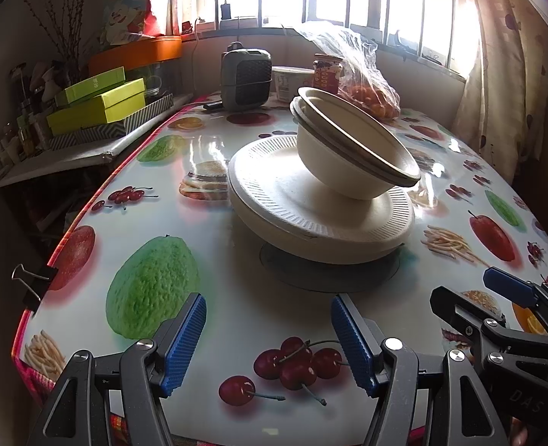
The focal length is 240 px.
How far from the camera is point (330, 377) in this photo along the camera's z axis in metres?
0.107

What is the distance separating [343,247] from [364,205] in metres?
0.073

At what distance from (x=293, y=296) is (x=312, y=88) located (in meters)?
0.188

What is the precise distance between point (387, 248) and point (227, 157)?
8.69 inches

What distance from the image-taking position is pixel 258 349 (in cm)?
12.0

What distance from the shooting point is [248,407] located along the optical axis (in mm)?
94

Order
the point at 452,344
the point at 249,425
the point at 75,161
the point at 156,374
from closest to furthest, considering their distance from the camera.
the point at 156,374 < the point at 249,425 < the point at 452,344 < the point at 75,161

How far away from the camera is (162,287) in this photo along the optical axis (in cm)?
14.8

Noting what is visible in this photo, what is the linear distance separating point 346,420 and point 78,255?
0.811 feet

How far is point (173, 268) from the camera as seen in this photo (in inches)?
6.32

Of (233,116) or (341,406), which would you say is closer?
(341,406)

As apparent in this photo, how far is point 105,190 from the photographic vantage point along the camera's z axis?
0.773 feet

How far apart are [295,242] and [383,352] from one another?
0.094 metres

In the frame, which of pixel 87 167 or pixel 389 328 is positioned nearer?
pixel 389 328

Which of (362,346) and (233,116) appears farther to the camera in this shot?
(233,116)

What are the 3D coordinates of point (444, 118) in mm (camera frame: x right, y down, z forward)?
(672, -422, 678)

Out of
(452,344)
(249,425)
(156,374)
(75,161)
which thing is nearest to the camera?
(156,374)

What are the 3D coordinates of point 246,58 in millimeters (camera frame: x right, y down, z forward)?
(-49, -318, 372)

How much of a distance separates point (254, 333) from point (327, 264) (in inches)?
2.88

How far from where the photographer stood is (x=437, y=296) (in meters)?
0.111

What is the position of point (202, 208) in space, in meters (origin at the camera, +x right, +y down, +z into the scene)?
(-0.066, -0.014, 0.212)

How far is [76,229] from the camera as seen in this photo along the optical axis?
7.34 inches

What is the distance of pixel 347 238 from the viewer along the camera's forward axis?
0.151 meters
